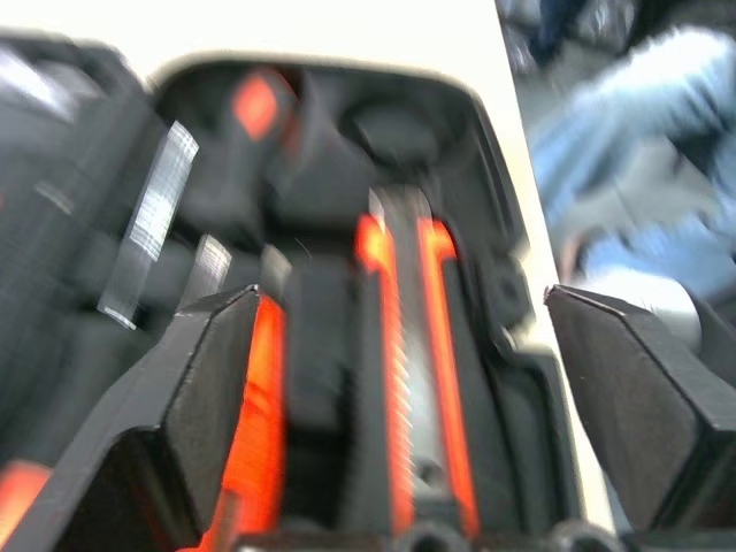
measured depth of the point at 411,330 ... 5 inches
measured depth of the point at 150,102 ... 7 inches
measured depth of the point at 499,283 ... 6 inches
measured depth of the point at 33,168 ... 6 inches
